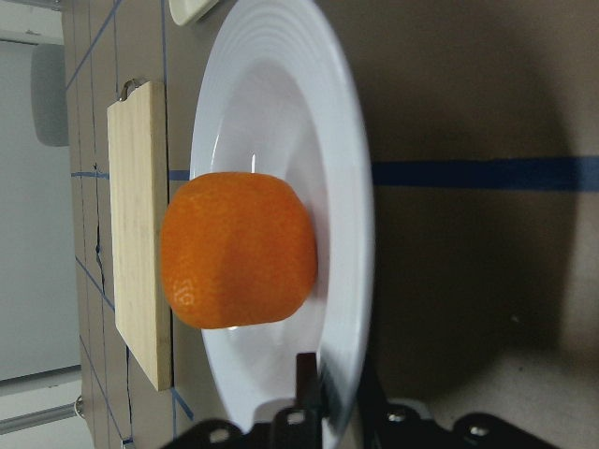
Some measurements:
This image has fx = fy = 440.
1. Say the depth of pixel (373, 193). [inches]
I'd estimate 7.5 inches.
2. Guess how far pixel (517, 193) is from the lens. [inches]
About 5.3 inches from the camera.
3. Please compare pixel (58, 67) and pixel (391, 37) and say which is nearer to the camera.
Pixel (391, 37), by the look of it.
